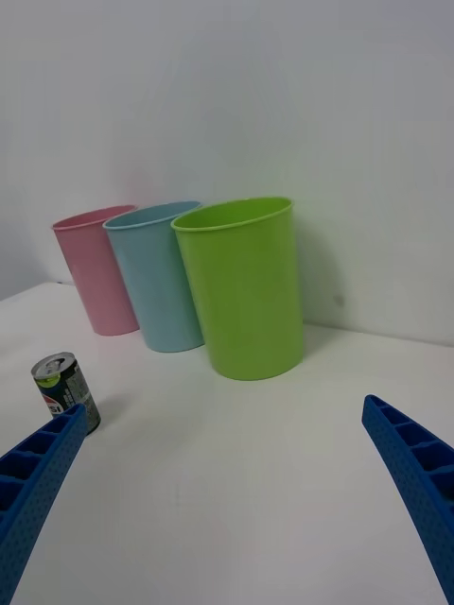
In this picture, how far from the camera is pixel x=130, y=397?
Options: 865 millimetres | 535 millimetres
535 millimetres
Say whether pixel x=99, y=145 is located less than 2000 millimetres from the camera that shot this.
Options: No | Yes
Yes
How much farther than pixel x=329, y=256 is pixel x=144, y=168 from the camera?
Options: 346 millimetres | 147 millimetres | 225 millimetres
147 millimetres
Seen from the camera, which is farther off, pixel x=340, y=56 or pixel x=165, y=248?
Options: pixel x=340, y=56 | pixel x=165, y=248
pixel x=165, y=248
